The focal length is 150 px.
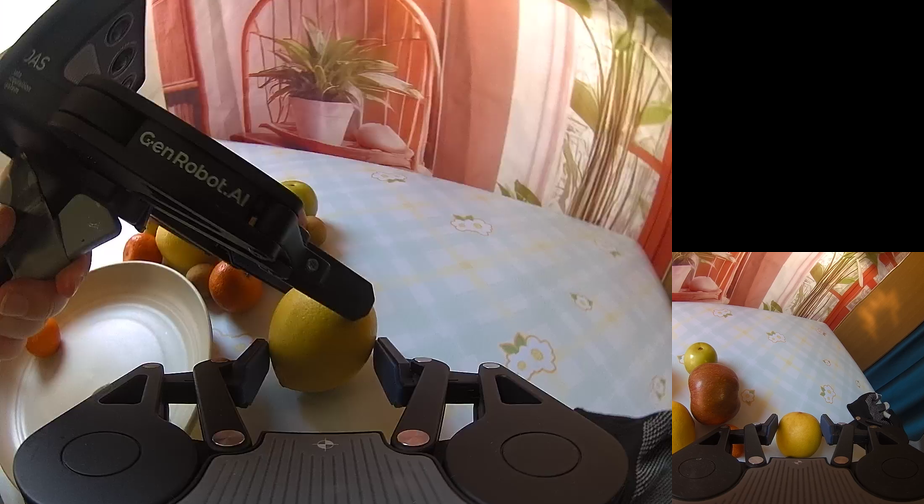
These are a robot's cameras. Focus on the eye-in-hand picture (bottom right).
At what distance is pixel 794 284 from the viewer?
40.7cm

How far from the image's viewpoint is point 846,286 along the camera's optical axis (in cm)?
46.1

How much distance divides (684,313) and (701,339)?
3.66 inches

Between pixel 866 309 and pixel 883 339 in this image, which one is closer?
pixel 866 309

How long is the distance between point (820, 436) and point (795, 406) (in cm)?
8.5

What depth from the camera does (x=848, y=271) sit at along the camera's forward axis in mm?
398

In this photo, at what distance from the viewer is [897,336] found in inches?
23.83

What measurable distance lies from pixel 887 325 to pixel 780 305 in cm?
51.4

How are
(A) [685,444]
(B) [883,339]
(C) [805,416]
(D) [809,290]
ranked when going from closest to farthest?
(A) [685,444] < (C) [805,416] < (D) [809,290] < (B) [883,339]

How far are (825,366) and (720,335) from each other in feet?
0.794

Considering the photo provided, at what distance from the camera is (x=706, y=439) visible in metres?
0.069

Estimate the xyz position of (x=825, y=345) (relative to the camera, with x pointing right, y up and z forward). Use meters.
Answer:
(0.082, 0.097, 0.416)

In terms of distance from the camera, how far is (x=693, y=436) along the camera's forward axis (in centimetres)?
10.2

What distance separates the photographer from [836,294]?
488mm

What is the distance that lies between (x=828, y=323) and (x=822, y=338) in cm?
23.7

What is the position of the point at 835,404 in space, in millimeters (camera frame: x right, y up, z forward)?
(76, -53, 284)

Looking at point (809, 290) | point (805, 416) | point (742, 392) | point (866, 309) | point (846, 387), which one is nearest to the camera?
point (805, 416)

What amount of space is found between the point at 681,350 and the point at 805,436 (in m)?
0.214

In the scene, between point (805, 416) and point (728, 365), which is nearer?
point (805, 416)

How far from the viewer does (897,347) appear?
0.633m

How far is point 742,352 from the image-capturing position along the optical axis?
0.234 meters

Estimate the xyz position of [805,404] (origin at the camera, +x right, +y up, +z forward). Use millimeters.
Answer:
(13, -45, 243)

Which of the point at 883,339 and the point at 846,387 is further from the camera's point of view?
the point at 883,339
